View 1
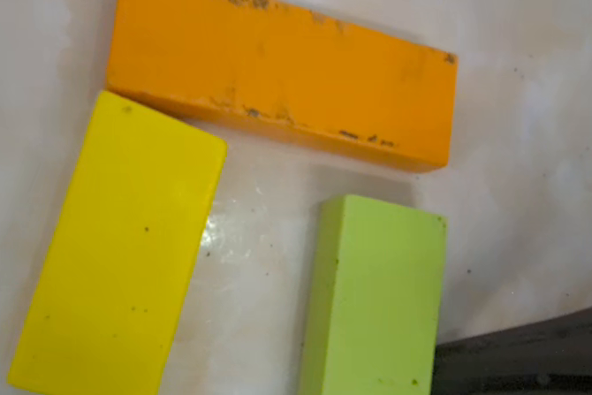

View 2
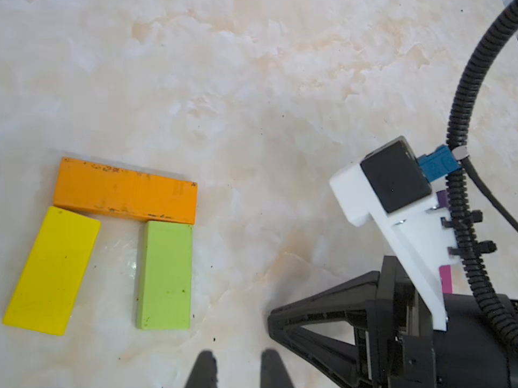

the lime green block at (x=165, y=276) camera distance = 220 mm
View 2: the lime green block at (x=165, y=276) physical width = 33 mm
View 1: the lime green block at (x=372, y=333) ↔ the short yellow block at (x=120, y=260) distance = 61 mm
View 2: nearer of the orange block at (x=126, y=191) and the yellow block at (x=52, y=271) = the yellow block
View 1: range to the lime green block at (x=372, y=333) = 142 mm
